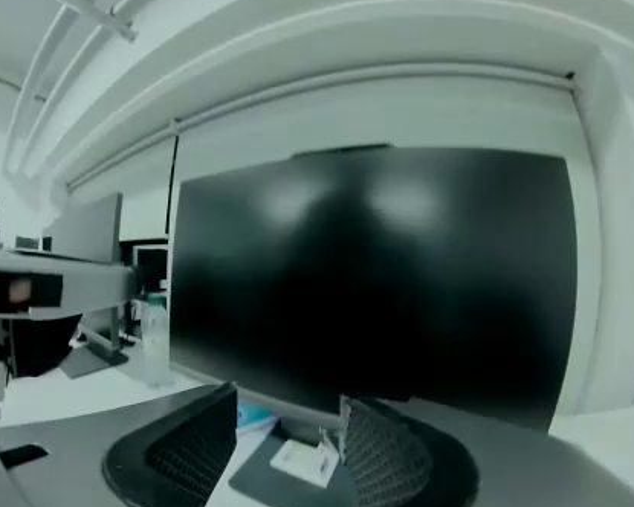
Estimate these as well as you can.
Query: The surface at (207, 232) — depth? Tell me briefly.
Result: Estimated at 30.7 centimeters.
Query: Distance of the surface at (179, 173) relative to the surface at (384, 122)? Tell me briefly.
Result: Estimated: 91.7 centimeters.
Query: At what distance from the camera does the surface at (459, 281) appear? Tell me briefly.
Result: 21.1 centimeters from the camera.
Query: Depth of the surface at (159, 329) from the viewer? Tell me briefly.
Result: About 41.1 centimeters from the camera.
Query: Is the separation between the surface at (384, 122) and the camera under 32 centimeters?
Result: No
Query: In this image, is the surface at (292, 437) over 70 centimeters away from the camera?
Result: No
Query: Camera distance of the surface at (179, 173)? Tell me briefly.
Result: Approximately 97.3 centimeters.
